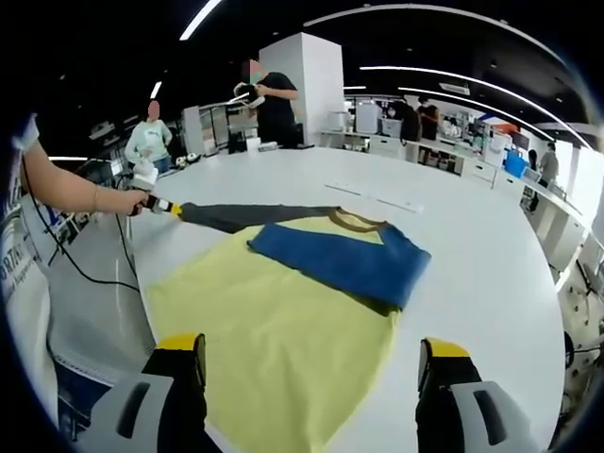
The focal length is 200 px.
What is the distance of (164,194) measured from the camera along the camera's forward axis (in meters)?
0.739

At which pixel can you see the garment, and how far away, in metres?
(284,321), 0.232 metres

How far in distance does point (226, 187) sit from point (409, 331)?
0.719m

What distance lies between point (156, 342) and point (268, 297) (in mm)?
188

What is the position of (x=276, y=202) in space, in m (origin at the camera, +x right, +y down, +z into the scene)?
(-0.087, -0.111, 0.527)

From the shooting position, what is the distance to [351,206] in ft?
1.598

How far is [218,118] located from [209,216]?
5.787m

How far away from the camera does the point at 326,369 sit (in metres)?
0.178

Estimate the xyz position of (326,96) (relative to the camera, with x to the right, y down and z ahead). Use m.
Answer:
(0.274, -2.427, 2.640)

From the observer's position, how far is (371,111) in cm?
200.7

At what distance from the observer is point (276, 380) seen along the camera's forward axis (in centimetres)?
17.0

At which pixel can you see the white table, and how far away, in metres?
[472, 244], 0.330 metres

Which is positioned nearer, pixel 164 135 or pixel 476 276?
pixel 476 276

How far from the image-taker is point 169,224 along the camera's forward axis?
0.486 meters

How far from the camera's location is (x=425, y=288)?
0.258 m

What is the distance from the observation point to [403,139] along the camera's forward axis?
6.338 ft

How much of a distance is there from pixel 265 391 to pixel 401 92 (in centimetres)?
658.0

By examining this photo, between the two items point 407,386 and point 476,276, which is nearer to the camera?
point 407,386

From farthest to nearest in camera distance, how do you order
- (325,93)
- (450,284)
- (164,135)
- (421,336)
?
(325,93) → (164,135) → (450,284) → (421,336)
